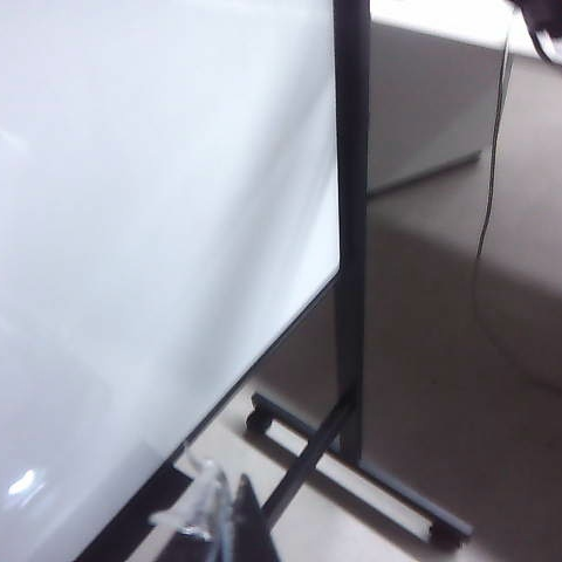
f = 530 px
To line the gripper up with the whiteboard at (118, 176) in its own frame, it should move 9.7 cm to the left and 2.7 cm down.
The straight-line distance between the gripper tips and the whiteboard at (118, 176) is 28.4 cm.
